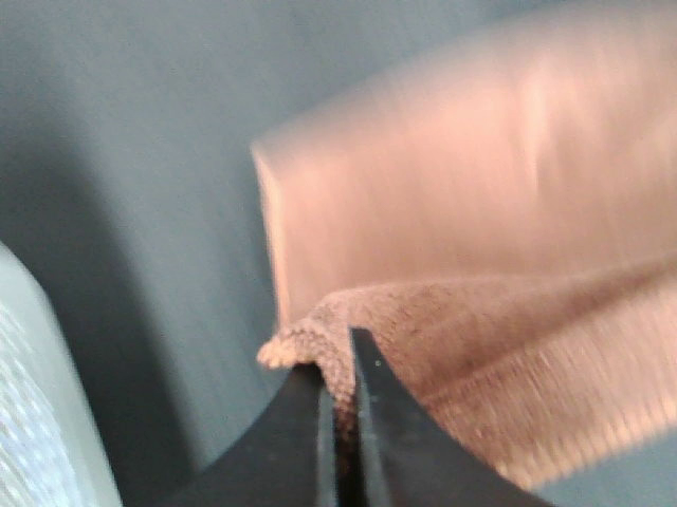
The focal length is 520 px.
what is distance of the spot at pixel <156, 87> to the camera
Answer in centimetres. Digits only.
31.1
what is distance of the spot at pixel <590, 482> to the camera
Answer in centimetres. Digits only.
25.3
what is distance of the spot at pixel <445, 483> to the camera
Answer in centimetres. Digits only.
6.3
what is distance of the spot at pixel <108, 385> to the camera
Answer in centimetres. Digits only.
27.7
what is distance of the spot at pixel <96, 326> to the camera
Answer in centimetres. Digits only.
28.3
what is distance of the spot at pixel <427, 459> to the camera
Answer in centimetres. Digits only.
6.9
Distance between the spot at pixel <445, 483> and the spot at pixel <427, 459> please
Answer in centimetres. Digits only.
0.6
